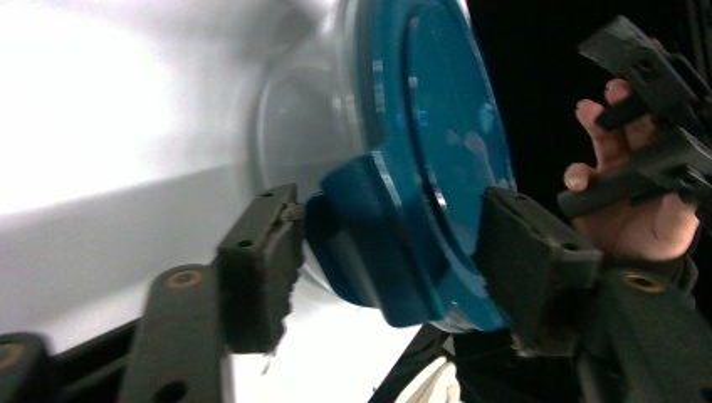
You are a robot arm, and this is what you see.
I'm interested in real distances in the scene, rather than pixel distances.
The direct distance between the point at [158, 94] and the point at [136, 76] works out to 0.008 metres.
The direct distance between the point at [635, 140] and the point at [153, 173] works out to 0.296 metres.
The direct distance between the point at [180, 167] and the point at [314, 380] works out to 0.098 metres.
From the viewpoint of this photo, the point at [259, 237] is 0.070 metres away.
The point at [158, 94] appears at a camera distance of 0.117 metres.
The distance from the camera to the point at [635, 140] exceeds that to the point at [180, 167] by 0.134 metres.
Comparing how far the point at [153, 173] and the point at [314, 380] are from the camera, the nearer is the point at [153, 173].
